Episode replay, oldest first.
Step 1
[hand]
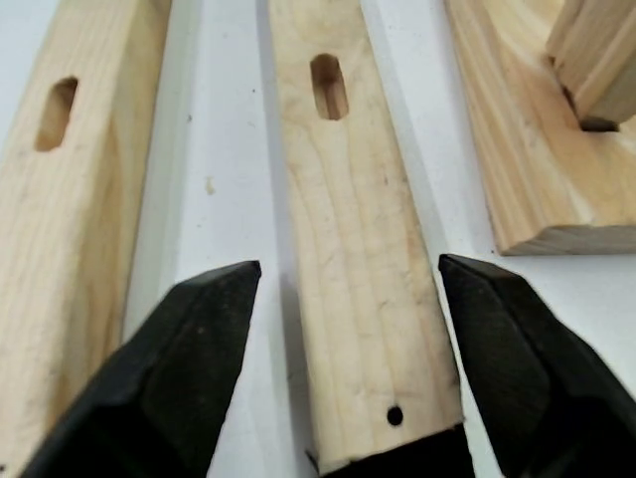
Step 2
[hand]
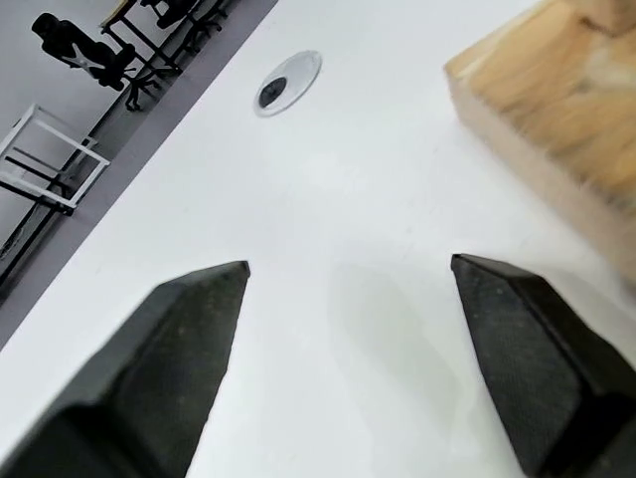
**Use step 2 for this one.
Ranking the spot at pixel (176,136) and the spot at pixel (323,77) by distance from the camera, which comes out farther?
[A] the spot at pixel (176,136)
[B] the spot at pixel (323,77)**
A

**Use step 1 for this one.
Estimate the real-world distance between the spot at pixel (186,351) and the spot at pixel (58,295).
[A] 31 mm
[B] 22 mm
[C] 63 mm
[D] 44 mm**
C

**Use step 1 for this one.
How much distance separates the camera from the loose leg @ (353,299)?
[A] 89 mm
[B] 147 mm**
A

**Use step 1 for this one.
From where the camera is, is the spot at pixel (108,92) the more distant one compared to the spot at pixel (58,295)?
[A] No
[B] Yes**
B

